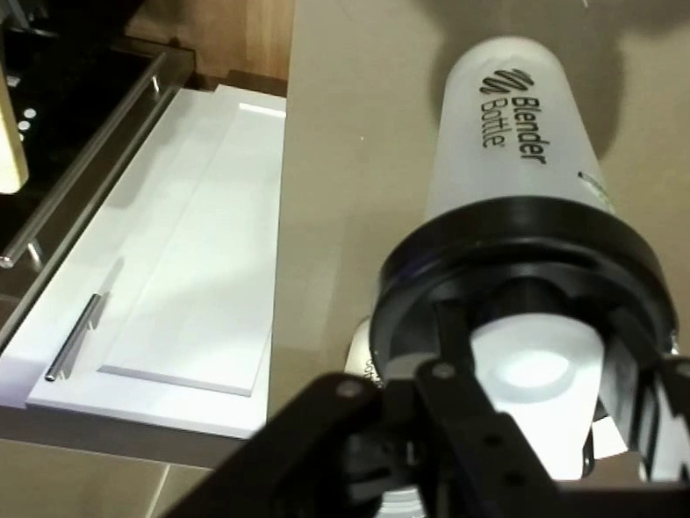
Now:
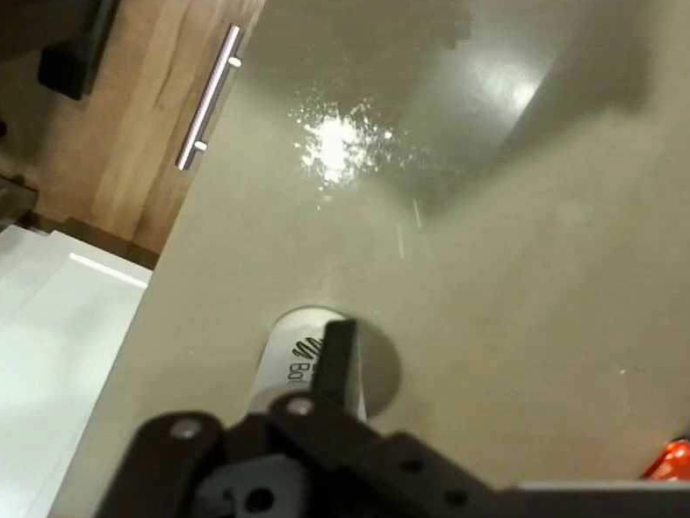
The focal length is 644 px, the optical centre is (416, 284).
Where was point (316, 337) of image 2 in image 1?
[507, 68]
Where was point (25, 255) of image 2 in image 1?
[199, 114]
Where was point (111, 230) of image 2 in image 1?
[271, 73]
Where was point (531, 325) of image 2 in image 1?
out of view
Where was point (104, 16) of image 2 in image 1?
out of view
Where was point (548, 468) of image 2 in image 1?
out of view
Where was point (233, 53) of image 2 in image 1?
out of view
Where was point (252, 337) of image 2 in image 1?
[426, 101]
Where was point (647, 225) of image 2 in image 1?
out of view
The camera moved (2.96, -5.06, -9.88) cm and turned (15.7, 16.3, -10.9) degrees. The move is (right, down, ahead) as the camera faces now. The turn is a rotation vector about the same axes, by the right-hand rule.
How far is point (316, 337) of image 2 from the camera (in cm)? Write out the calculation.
Match in image 1: (507, 68)
Lens distortion: small
Corrected for the turn = (507, 68) rotated by (-15.7, -16.3, 10.9) degrees = (343, 255)
Disparity in y = 255 - 337 = -82 px
Pixels from centre = 255 - 284 = -29 px
Depth = (focal length · move down - pixels from centre · move ahead) / disparity = (644 · (-5.06) - (-29) · (-9.88)) / (-82) = (-3258.64 - 286.52) / (-82) = -3545.16 / (-82) = 43.2 cm
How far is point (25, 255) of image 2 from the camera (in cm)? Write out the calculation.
Match in image 1: (199, 114)
Lens distortion: small
Corrected for the turn = (199, 114) rotated by (-15.7, -16.3, 10.9) degrees = (8, 224)
Disparity in y = 224 - 255 = -31 px
Pixels from centre = 224 - 284 = -60 px
Depth = (focal length · move down - pixels from centre · move ahead) / disparity = (644 · (-5.06) - (-60) · (-9.88)) / (-31) = (-3258.64 - 592.8) / (-31) = -3851.44 / (-31) = 124.2 cm
